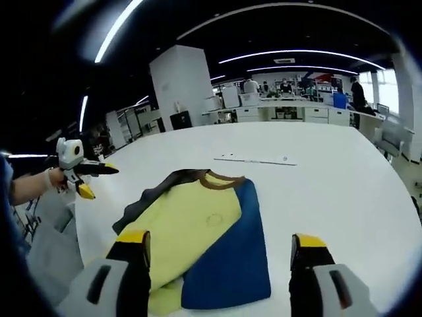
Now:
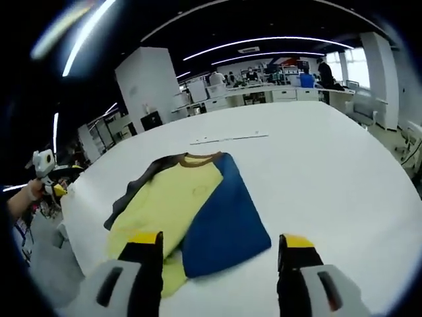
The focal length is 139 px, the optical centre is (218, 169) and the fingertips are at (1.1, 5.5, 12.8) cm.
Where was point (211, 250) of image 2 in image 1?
[212, 290]
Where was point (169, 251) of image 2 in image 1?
[171, 278]
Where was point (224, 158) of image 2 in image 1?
[246, 185]
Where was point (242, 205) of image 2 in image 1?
[255, 248]
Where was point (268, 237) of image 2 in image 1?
[270, 288]
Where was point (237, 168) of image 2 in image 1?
[258, 202]
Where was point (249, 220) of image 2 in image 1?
[256, 266]
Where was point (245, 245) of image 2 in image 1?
[246, 292]
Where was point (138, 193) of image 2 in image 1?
[153, 205]
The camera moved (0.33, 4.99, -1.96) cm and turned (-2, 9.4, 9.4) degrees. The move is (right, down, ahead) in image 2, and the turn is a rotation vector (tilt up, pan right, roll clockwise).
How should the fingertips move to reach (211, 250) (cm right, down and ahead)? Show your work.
In image 1: (212, 290)
Lens distortion: too large to triangulate
Estimated depth ≈ 15.2 cm
Right of the camera ≈ -0.9 cm
Down from the camera ≈ 10.0 cm
Offset = (right, down, depth) - fingertips = (-0.9, 10.0, 15.2) - (1.1, 5.5, 12.8) = (-2.0, 4.5, 2.4) cm
Is that point where the fingertips would close? no
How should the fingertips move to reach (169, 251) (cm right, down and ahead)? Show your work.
In image 1: (171, 278)
Lens distortion: too large to triangulate
Estimated depth ≈ 16.3 cm
Right of the camera ≈ -7.0 cm
Down from the camera ≈ 11.6 cm
Offset = (right, down, depth) - fingertips = (-7.0, 11.6, 16.3) - (1.1, 5.5, 12.8) = (-8.1, 6.1, 3.5) cm
Is that point where the fingertips would close? no
